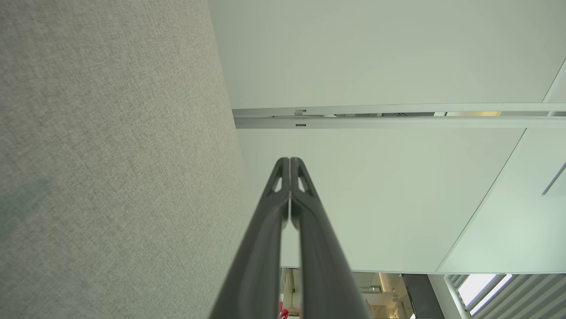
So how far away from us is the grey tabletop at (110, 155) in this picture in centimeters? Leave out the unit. 15.4
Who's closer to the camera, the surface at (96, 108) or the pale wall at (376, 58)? surface at (96, 108)
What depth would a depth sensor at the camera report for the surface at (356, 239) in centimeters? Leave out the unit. 105.5
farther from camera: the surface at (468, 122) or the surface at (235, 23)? surface at (468, 122)
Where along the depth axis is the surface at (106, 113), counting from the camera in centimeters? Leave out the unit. 15.1
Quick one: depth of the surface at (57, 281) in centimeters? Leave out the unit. 11.9
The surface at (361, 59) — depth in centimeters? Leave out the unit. 60.9
